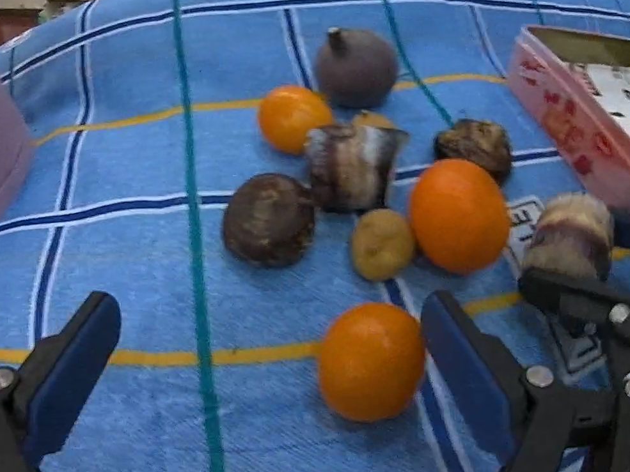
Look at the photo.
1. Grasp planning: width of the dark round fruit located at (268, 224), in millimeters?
Somewhere near 37 mm.
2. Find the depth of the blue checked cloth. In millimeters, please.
Approximately 110 mm.
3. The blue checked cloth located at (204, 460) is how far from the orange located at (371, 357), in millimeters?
Best guess: 69 mm.
